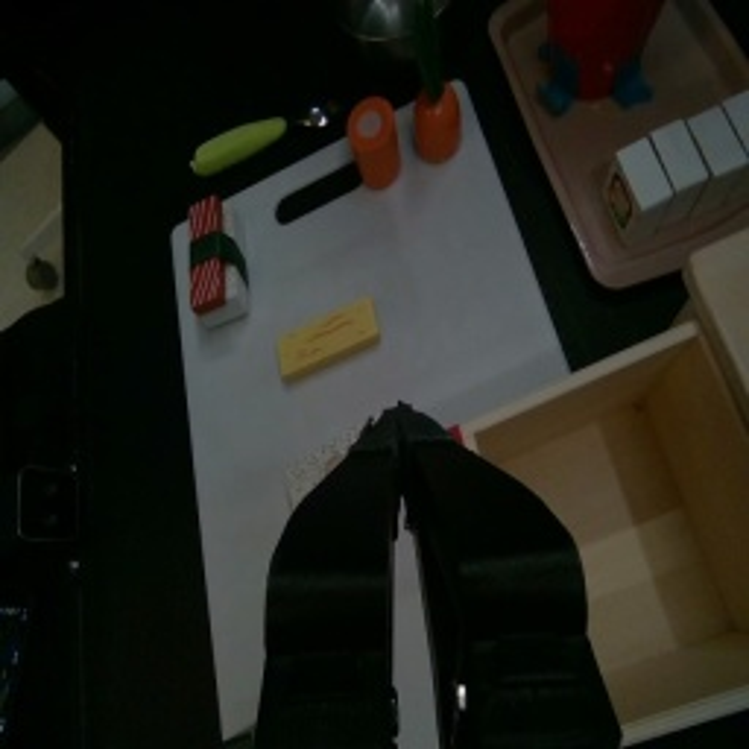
[INFO] the white mat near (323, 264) depth value (metres): 0.370
[INFO] the yellow block overall length (metres): 0.077
[INFO] the yellow block depth (from camera) (metres): 0.335
[INFO] the yellow block near (332, 340)–the white mat distance (metres): 0.061
